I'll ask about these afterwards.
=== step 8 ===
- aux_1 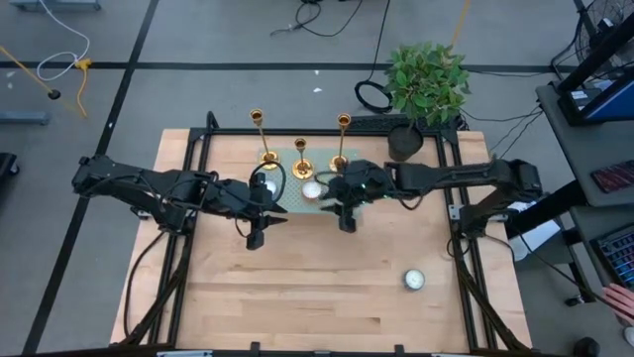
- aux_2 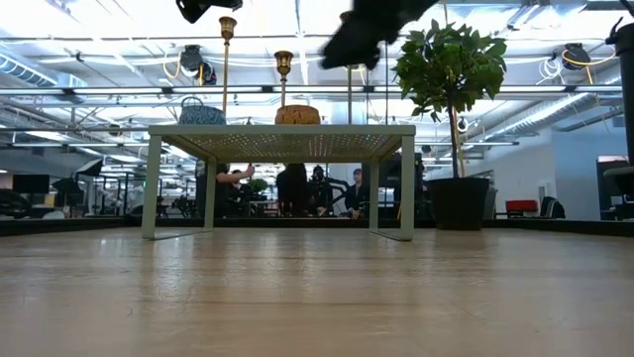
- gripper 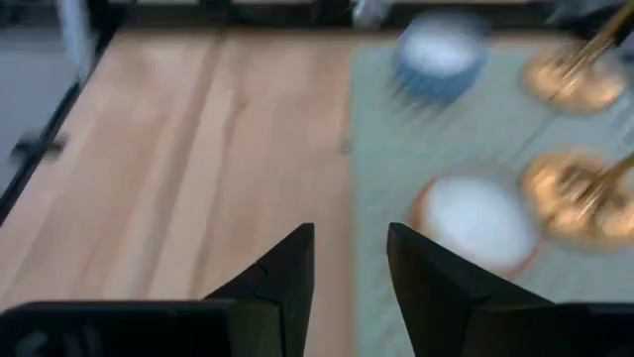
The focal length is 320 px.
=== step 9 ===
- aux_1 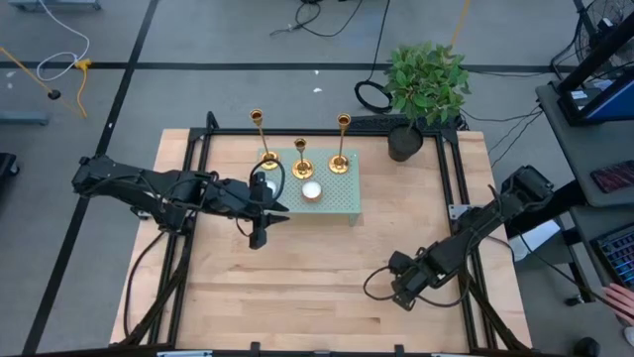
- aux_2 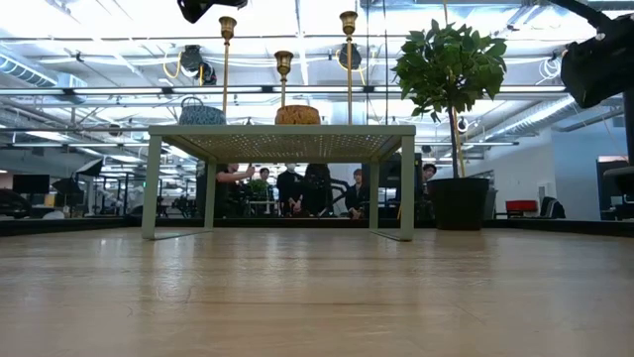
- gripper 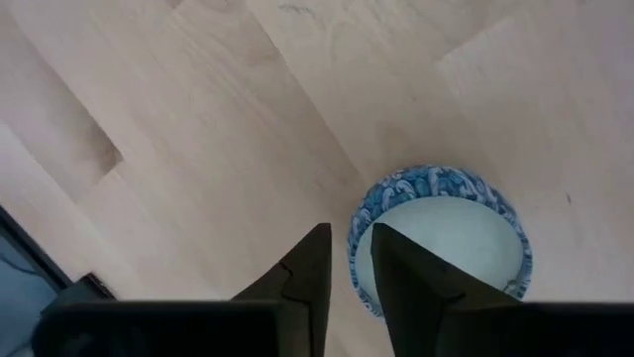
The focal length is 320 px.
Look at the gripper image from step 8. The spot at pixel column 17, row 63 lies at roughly 48.4 centimetres from the camera.
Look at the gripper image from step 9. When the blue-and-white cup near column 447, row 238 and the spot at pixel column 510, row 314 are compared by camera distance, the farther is the blue-and-white cup near column 447, row 238.
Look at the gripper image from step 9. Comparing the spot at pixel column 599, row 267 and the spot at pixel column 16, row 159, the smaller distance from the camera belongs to the spot at pixel column 599, row 267.
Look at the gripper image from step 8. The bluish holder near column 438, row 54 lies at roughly 22.0 centimetres from the camera.
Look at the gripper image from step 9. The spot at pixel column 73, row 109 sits 15.6 centimetres from the camera.
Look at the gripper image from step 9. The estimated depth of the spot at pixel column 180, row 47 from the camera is 13.6 centimetres.
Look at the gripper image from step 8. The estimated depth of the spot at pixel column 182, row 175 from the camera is 37.6 centimetres.
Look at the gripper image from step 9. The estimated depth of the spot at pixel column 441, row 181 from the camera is 10.6 centimetres.
